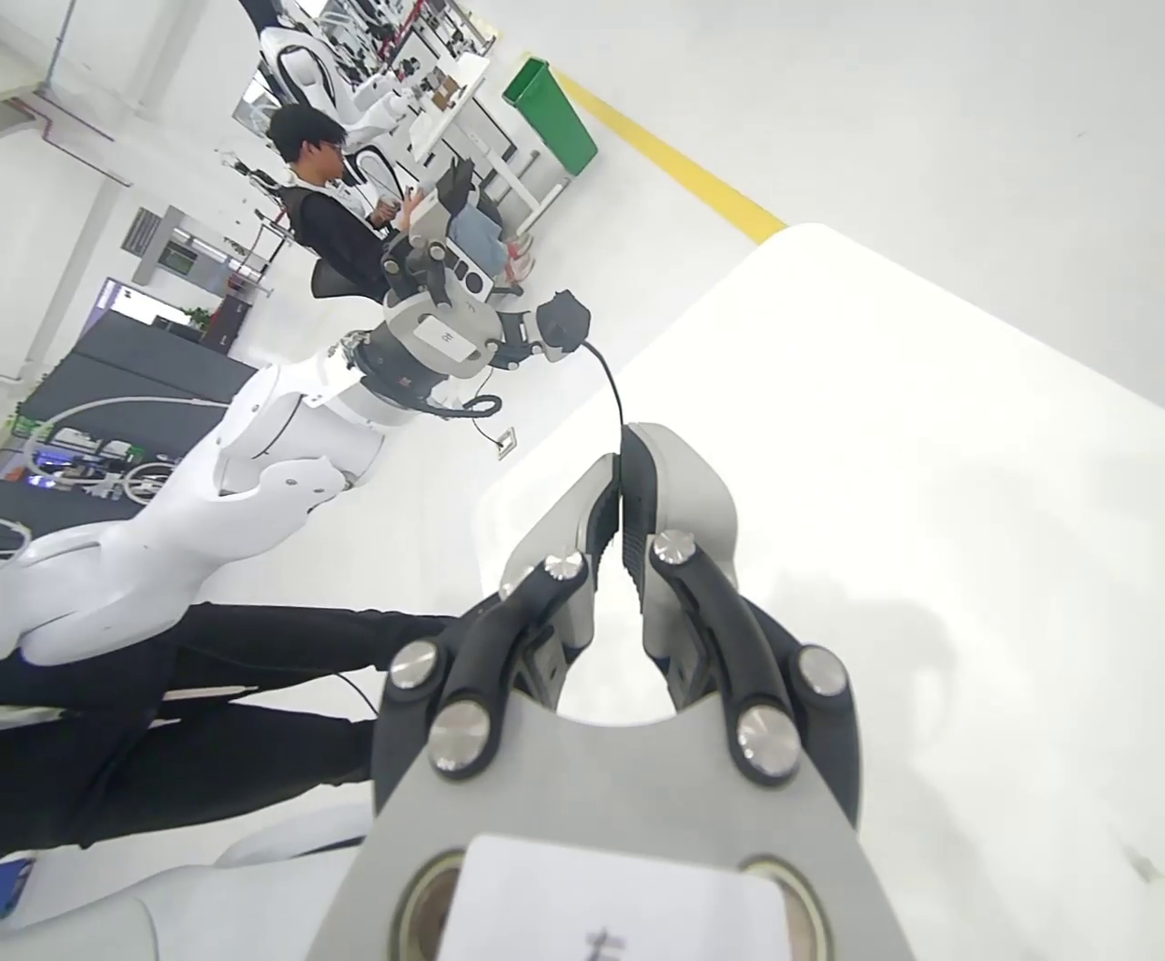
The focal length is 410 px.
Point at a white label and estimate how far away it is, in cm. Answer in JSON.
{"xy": [528, 899], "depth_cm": 4.4}
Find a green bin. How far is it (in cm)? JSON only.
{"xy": [535, 95], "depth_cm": 198.0}
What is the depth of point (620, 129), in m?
2.23
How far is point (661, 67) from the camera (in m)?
2.21
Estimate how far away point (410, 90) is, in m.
2.07
